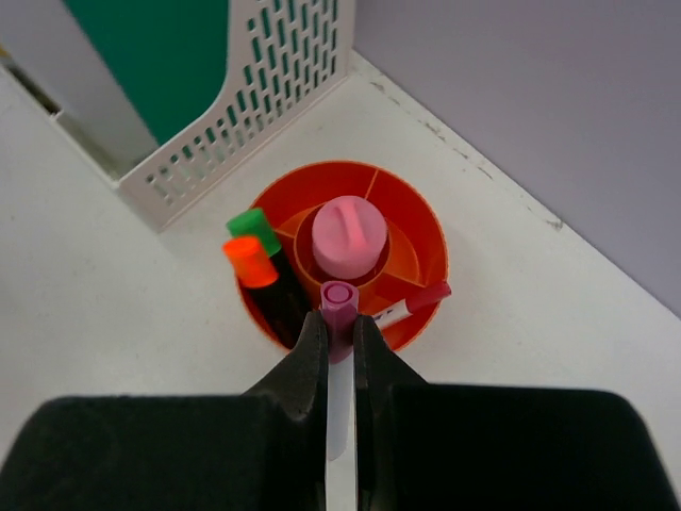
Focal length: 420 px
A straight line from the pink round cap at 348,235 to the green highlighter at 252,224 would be 79mm long.
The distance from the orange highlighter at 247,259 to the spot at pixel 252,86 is 160mm.
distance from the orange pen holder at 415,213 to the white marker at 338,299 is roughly 206mm
